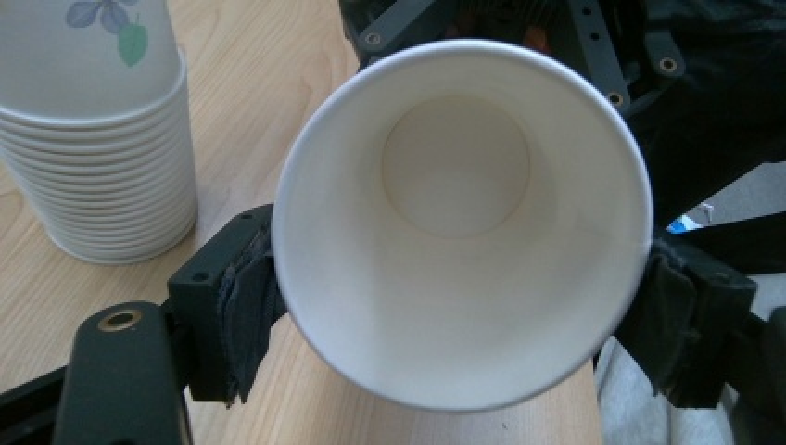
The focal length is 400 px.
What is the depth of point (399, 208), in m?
0.14
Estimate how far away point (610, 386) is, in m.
0.27
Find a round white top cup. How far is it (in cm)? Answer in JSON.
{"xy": [462, 210], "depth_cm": 13.3}
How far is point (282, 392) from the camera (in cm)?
19.4
